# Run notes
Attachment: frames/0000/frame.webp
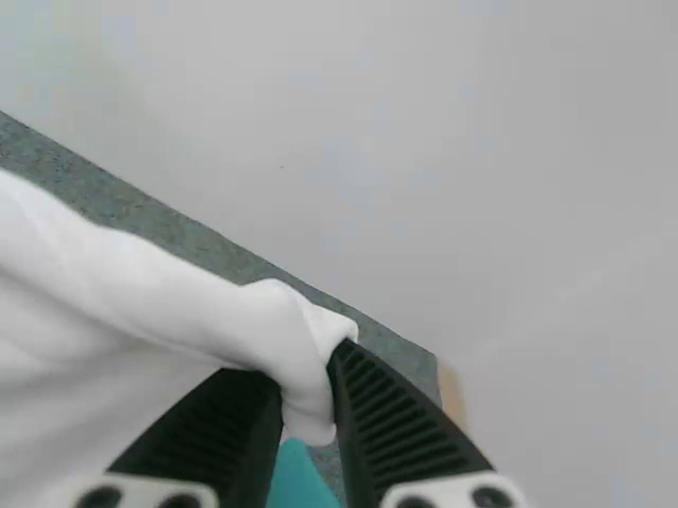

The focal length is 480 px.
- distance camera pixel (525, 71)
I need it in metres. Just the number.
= 0.476
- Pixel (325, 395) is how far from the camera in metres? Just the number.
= 0.118
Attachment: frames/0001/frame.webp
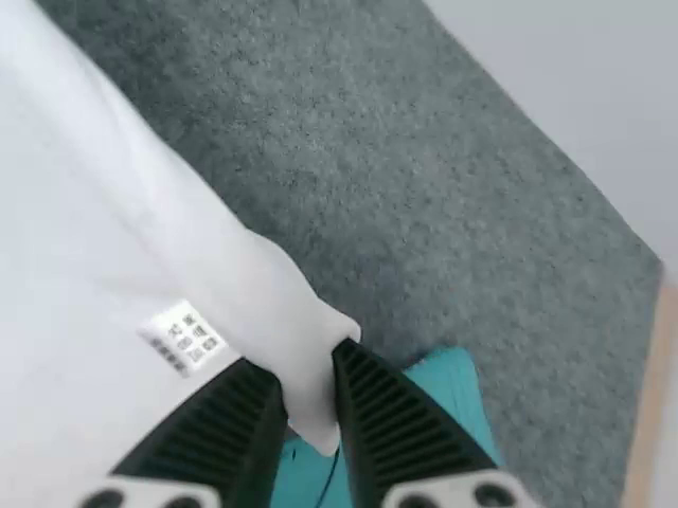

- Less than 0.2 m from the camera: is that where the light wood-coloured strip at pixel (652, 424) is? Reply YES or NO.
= NO
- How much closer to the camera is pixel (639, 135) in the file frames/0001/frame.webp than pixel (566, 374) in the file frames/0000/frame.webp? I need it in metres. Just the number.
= 0.203
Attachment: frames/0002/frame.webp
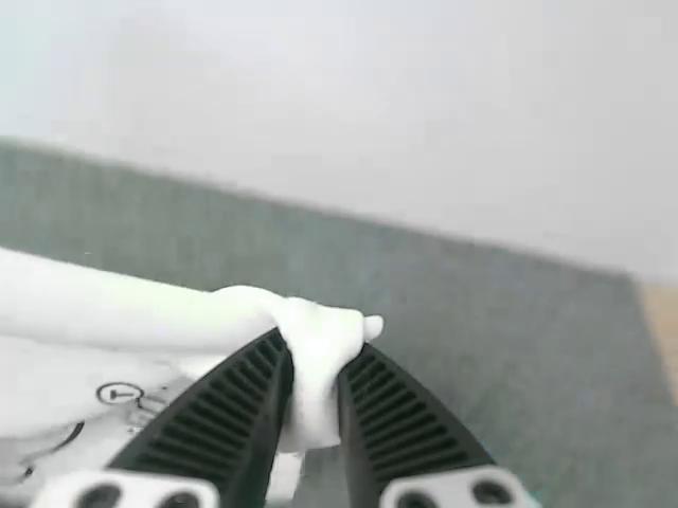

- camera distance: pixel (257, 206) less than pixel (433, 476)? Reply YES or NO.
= NO
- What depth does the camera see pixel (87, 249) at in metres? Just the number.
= 0.455
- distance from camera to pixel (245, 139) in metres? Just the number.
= 0.484
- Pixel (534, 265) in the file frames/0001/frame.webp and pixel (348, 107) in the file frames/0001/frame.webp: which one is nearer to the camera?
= pixel (348, 107) in the file frames/0001/frame.webp
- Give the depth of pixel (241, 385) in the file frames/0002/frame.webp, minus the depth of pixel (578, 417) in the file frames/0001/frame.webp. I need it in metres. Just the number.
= -0.322
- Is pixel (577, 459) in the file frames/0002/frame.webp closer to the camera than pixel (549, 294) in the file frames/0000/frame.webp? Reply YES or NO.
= YES
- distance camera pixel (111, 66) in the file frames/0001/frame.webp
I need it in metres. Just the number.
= 0.255
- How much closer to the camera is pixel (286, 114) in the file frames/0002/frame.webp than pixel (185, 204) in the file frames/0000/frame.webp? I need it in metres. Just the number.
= 0.131
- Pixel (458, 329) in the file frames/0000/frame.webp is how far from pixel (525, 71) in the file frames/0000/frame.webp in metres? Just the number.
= 0.403
